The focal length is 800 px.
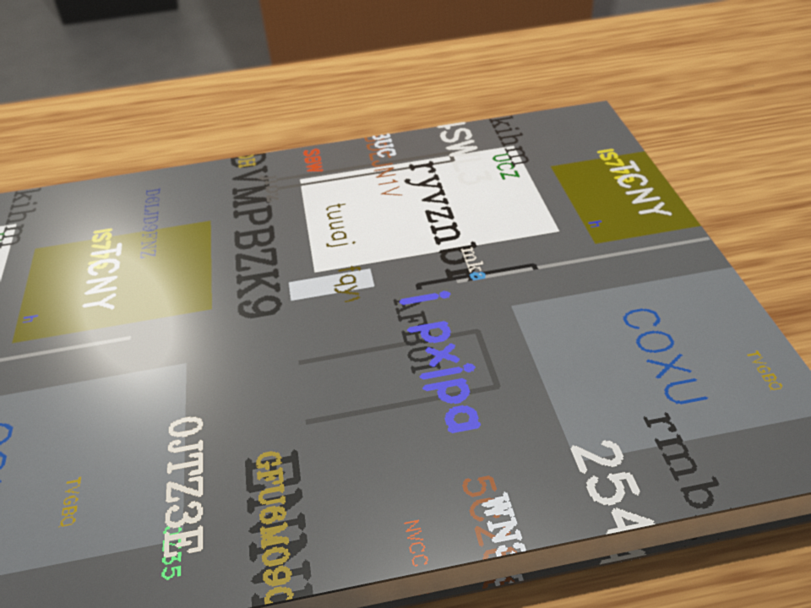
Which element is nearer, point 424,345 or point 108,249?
point 424,345

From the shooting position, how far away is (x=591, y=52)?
0.330 m

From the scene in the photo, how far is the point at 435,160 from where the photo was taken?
0.253 metres

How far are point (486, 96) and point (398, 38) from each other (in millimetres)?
946

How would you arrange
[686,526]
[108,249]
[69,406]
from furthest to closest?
[108,249] > [69,406] > [686,526]

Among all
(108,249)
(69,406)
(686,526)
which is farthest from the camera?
(108,249)

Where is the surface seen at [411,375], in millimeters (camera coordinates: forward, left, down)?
(188, -2, 17)

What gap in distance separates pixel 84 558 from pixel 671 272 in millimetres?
154

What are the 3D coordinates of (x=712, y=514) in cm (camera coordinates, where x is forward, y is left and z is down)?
(15.8, -6.1, 4.2)

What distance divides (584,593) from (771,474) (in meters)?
0.045

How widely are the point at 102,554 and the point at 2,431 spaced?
0.150 ft

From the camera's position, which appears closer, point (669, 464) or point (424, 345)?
point (669, 464)

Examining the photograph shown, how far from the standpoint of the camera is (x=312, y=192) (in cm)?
24.5

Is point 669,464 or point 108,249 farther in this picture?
point 108,249

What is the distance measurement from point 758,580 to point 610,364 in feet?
0.178

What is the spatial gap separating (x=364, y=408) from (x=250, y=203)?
0.090 metres

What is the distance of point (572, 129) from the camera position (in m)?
0.262

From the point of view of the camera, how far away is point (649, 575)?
16.4 cm

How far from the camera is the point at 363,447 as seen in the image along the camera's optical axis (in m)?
0.174

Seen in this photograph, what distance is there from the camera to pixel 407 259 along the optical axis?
0.718 ft

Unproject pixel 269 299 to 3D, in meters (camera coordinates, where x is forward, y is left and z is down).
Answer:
(0.211, 0.036, -0.001)

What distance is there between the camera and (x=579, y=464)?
0.549 feet

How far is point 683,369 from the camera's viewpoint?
184 millimetres
